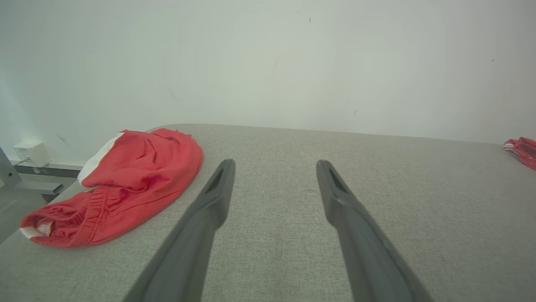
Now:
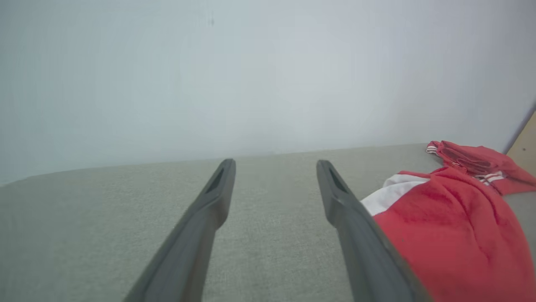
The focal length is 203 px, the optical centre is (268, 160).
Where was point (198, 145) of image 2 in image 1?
[284, 125]
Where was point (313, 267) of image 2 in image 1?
[390, 194]
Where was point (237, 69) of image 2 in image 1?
[324, 61]
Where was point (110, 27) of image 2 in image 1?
[234, 30]
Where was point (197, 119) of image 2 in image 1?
[286, 102]
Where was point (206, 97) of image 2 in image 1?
[296, 84]
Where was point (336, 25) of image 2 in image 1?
[420, 18]
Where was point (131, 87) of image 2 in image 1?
[242, 75]
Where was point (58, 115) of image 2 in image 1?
[191, 94]
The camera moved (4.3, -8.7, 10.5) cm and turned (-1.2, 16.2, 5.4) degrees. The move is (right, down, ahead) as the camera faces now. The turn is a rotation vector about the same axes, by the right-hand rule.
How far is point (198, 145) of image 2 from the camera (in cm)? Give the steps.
Match in image 1: (284, 125)
Lens distortion: small
Corrected for the turn = (284, 125) rotated by (1.2, -16.2, -5.4) degrees = (222, 121)
Parallax in x = 222 - 198 = 24 px
Pixels from centre = 222 - 268 = -46 px
Depth = (focal length × move right - pixels from centre × move ahead) / parallax = (203 × 4.3 - (-46) × 10.5) / 24 = (872.9 - (-483)) / 24 = 1355.9 / 24 = 56.5 cm
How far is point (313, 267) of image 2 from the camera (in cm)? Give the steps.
Match in image 1: (390, 194)
Lens distortion: small
Corrected for the turn = (390, 194) rotated by (1.2, -16.2, -5.4) degrees = (324, 178)
Parallax in y = 178 - 267 = -89 px
Pixels from centre = 178 - 160 = 18 px
Depth = (focal length × move down - pixels from centre × move ahead) / parallax = (203 × (-8.7) - 18 × 10.5) / (-89) = (-1766.1 - 189) / (-89) = -1955.1 / (-89) = 22.0 cm
